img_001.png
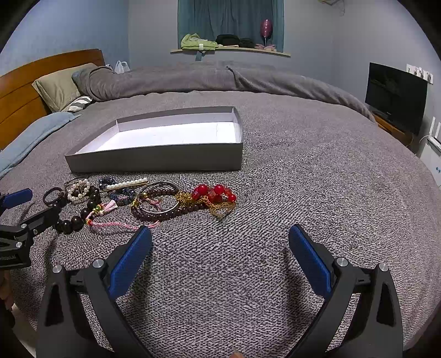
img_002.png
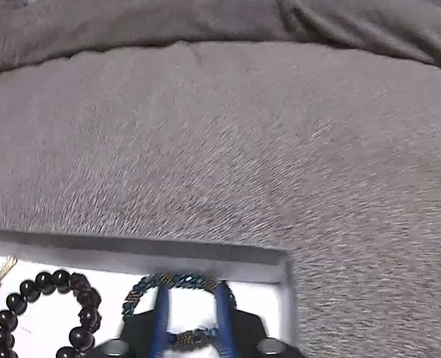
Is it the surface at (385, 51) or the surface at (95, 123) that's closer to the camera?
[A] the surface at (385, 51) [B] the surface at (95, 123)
B
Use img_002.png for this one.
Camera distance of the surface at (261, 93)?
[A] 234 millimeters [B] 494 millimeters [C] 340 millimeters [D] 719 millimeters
C
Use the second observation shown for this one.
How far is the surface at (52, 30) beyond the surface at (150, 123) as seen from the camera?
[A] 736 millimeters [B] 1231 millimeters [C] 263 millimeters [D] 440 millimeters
C
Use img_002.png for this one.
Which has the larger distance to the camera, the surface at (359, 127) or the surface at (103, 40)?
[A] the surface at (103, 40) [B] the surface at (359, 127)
A
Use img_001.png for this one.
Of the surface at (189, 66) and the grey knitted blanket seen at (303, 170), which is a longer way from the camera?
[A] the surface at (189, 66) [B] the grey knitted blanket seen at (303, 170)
A
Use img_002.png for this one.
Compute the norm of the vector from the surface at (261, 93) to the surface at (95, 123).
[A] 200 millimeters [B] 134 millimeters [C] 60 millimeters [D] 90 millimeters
A
